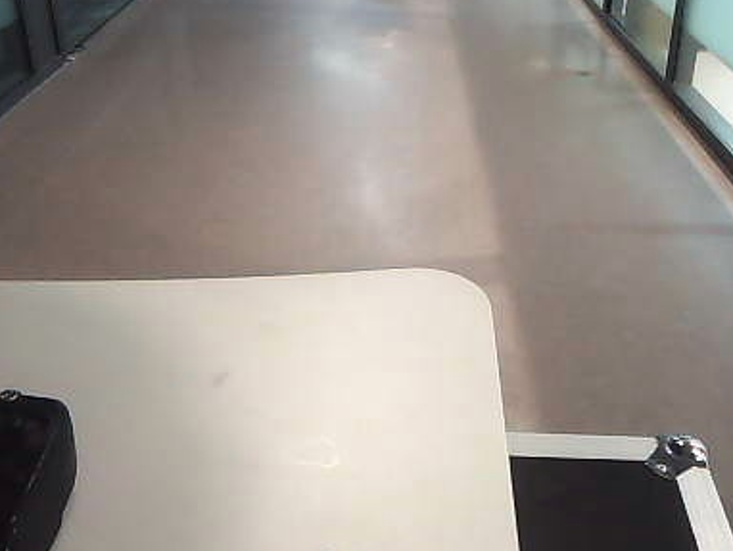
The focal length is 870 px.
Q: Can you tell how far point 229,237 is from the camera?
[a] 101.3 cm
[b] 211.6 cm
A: b
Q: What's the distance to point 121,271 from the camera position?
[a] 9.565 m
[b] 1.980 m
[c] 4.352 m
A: b
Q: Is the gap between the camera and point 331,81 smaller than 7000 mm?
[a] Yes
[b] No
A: a
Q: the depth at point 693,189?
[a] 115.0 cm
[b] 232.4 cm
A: b
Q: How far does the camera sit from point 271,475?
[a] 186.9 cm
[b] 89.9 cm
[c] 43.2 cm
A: c
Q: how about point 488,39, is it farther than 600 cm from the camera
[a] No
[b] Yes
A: a
